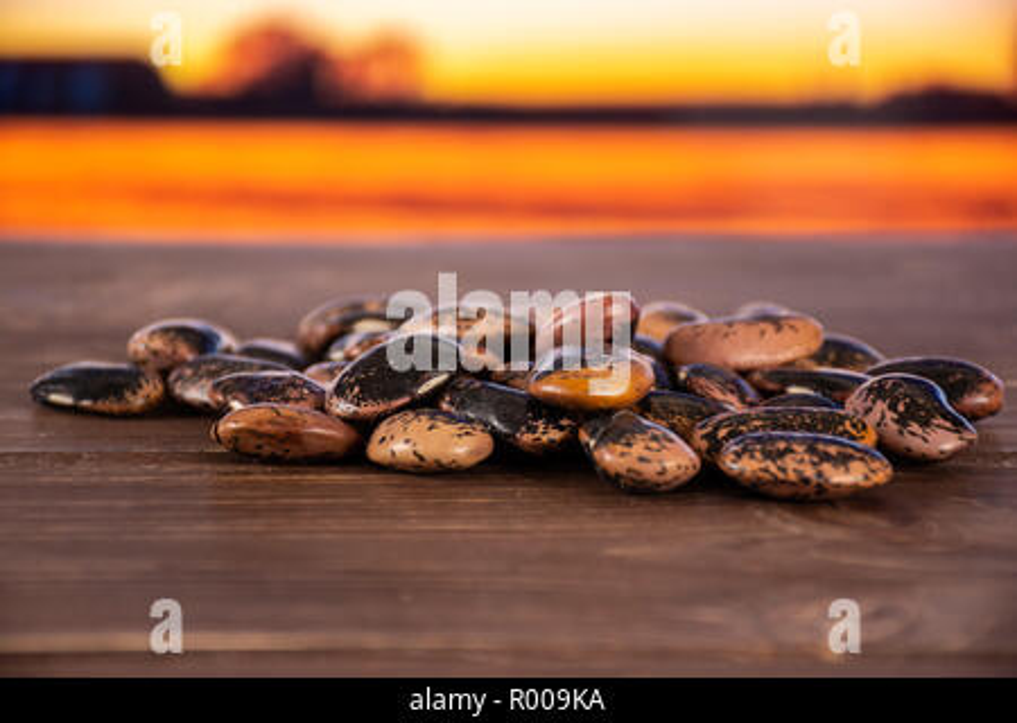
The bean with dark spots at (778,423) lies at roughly 201 mm from the camera.
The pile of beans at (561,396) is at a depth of 202 mm.
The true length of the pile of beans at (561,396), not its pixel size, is 129 mm.
